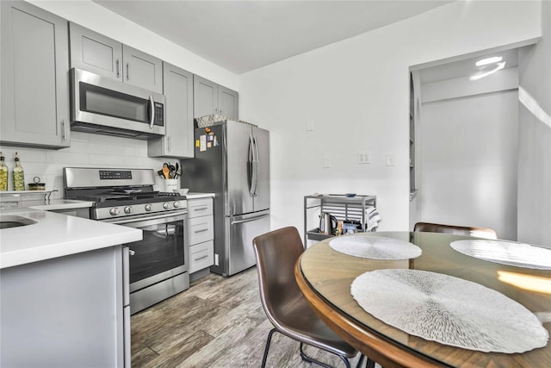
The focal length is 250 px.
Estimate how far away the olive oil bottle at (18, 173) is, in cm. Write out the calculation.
Edge pixels: (16, 152), (19, 190)
Physical size: about 29.7 cm
Apparent size = sqrt((19 - 16)^2 + (190 - 152)^2) = 38 px
Distance from the camera = focal length * physical size / apparent size = 250 * 29.7 / 38 = 195.4 cm
